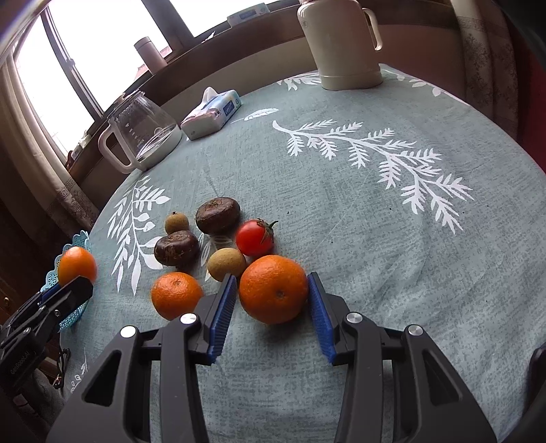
Input: Quick check: how far is the point at (x=131, y=373) from the point at (x=255, y=71) (cm)?
Output: 70.3 cm
Input: Checking: how far is the point at (x=317, y=142) from my camera right now (cm)?
Output: 21.9 cm
Input: From the point at (x=306, y=247), how far is the point at (x=102, y=197) (cm)?
Output: 115.4 cm
Input: how far the point at (x=317, y=142) from the point at (x=356, y=389)
Use cm.
Output: 22.6 cm
